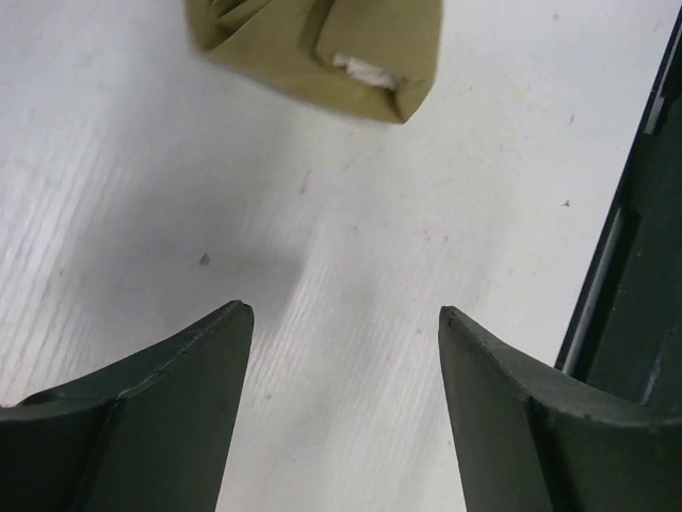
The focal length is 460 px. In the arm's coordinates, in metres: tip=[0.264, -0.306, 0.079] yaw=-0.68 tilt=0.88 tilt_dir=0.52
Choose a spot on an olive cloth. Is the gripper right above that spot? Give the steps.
Olive cloth: pixel (343, 52)
Spot straight below the gripper: (288, 286)
Error right in the image ≈ 0.013 m
Error up in the image ≈ 0.095 m
Image right, in the arm's axes = (cos(yaw), sin(yaw)) = (cos(-0.68), sin(-0.68)) = (0.778, -0.629)
Image up, in the arm's axes = (-sin(yaw), cos(yaw)) = (0.629, 0.778)
Move = error right * image right + error up * image up = 0.013 * (0.778, -0.629) + 0.095 * (0.629, 0.778) = (0.070, 0.066) m
New position = tip + move = (0.264, -0.306) + (0.070, 0.066) = (0.334, -0.240) m
Length of the move = sqrt(0.070^2 + 0.066^2) = 0.096 m
Lined up (within 0.02 m)? 0.096 >= 0.02, so no
